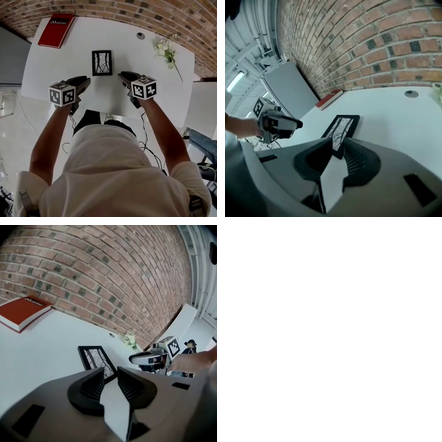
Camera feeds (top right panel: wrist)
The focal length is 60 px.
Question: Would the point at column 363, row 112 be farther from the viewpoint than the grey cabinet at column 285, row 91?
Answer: no

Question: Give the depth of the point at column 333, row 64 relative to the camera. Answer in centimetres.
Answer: around 43.5 cm

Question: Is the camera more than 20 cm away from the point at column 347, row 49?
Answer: yes

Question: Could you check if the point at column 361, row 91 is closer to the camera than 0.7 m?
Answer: yes

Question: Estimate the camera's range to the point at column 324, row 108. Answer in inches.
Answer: around 19.5 in

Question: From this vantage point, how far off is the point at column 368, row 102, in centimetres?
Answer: around 26.9 cm

